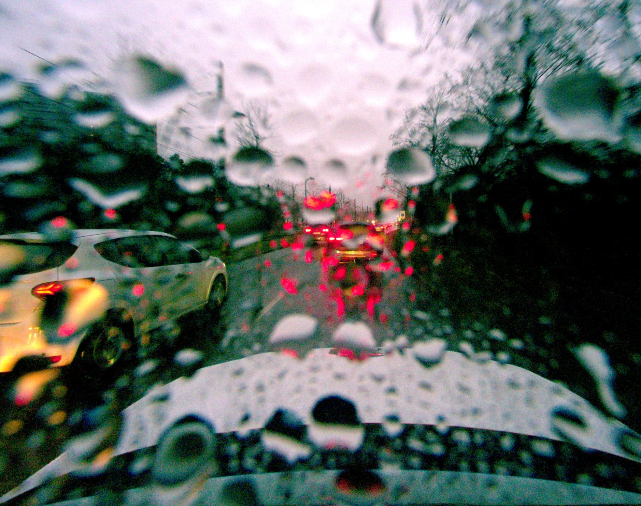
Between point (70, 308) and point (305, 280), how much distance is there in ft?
23.4

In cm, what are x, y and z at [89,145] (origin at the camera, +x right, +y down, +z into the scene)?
(-1374, -645, 2087)

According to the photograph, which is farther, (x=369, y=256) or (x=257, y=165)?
(x=257, y=165)

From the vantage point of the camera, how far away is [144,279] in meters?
4.24

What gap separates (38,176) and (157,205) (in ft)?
76.2

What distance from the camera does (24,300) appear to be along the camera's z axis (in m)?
2.90

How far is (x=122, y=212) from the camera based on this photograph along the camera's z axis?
46353 mm

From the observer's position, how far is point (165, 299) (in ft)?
15.4

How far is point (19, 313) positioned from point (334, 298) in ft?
25.6

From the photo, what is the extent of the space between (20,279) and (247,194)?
69.2 m

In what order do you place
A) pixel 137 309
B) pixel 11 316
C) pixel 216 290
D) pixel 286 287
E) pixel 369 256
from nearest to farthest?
pixel 11 316 < pixel 137 309 < pixel 216 290 < pixel 286 287 < pixel 369 256

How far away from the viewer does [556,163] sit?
1358cm

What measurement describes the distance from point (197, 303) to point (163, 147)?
7054 millimetres

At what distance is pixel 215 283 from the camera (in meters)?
5.72

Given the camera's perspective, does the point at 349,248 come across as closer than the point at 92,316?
No

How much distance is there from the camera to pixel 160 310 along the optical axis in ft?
15.1

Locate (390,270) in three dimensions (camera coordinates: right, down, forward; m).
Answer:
(2.16, 0.51, 9.94)

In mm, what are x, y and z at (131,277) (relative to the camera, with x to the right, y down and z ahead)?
(-2135, 252, 4070)

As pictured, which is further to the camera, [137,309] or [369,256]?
[369,256]

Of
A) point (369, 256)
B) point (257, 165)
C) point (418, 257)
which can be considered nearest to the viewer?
point (369, 256)

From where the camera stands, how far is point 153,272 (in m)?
4.51

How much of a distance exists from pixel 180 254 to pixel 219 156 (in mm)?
10571

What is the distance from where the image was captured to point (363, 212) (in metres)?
9.97
